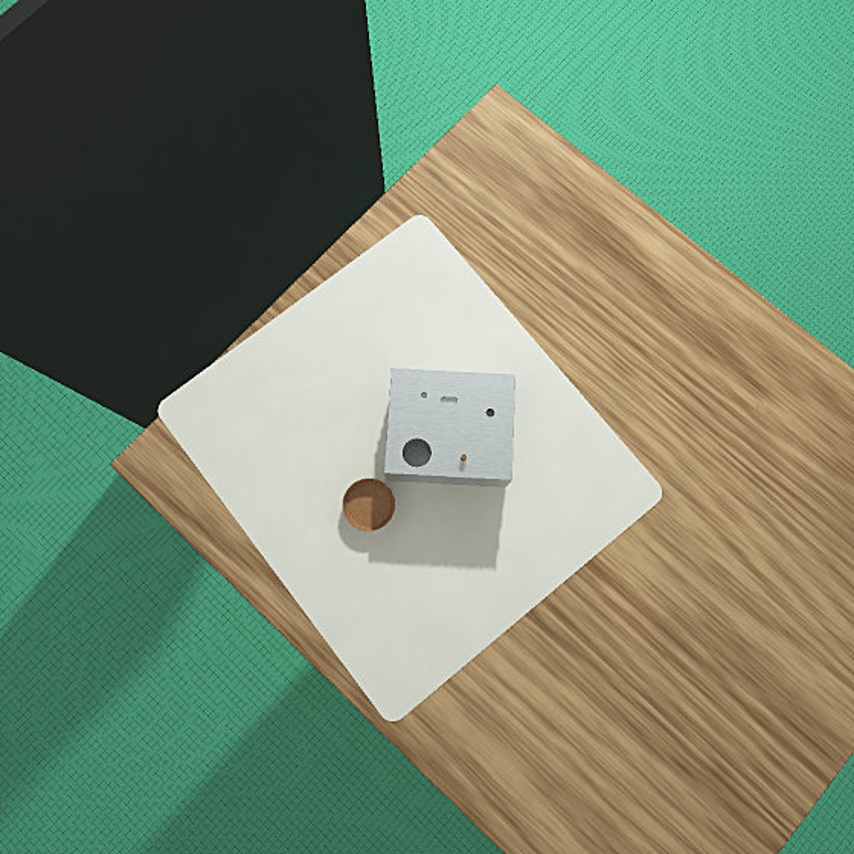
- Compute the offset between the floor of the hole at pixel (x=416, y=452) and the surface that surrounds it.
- approximately 4.5 cm
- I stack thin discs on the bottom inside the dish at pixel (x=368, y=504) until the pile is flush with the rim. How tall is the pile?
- approximately 1.3 cm
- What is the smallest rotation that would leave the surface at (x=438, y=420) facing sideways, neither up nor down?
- approximately 90 deg
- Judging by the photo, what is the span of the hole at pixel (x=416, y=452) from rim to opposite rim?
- approximately 3.1 cm
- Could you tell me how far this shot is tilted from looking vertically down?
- approximately 12 deg
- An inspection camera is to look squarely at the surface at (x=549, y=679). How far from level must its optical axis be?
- approximately 90 deg
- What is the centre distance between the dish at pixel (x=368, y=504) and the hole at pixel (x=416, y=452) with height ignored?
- approximately 7.4 cm
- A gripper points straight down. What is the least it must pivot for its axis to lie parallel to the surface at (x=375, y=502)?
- approximately 90 deg
